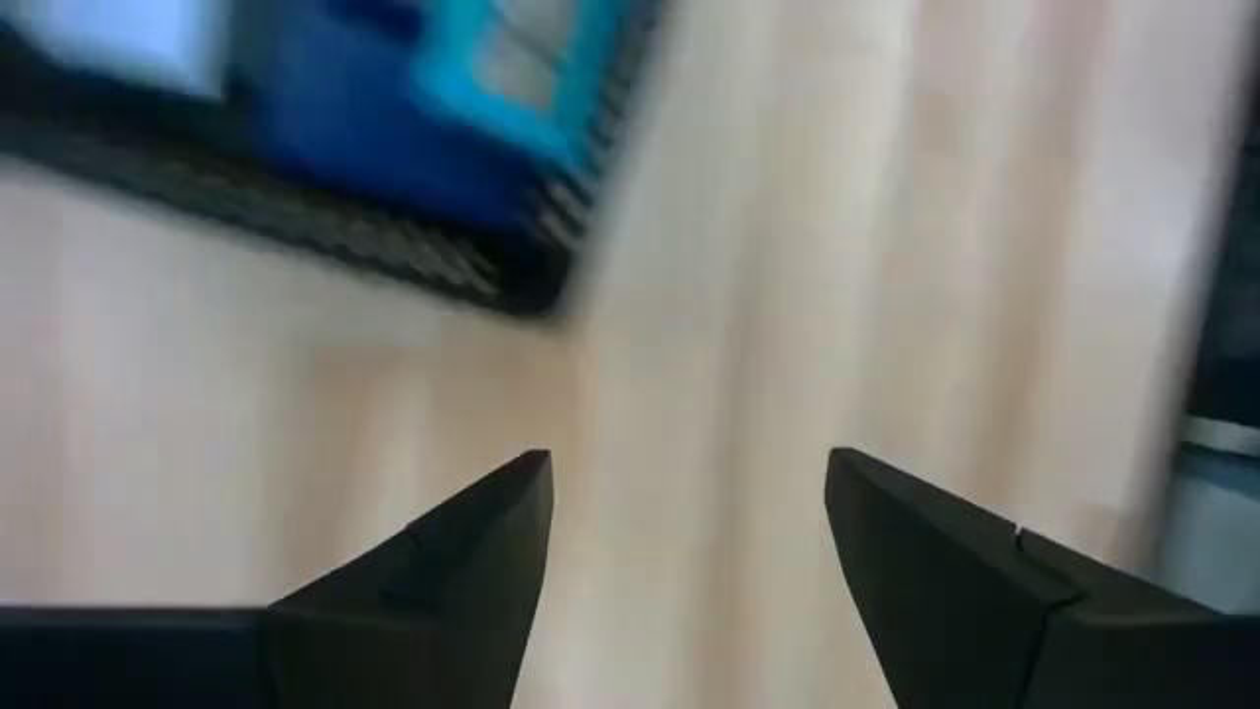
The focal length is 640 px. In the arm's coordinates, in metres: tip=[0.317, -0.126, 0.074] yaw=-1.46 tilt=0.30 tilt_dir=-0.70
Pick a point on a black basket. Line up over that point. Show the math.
Black basket: pixel (493, 268)
Where the gripper would land: (606, 382)
Offset right in the image ≈ -0.032 m
Offset up in the image ≈ 0.034 m
Image right, in the arm's axes = (cos(yaw), sin(yaw)) = (cos(-1.46), sin(-1.46)) = (0.111, -0.994)
Image up, in the arm's axes = (-sin(yaw), cos(yaw)) = (0.994, 0.111)
Move = offset right · image right + offset up · image up = -0.032 · (0.111, -0.994) + 0.034 · (0.994, 0.111) = (0.030, 0.036) m
Goal = tip + move = (0.317, -0.126) + (0.030, 0.036) = (0.347, -0.090) m
Distance to move = √(0.030² + 0.036²) = 0.047 m
Already lined up (within 0.02 m)? 0.047 ≥ 0.02, so no
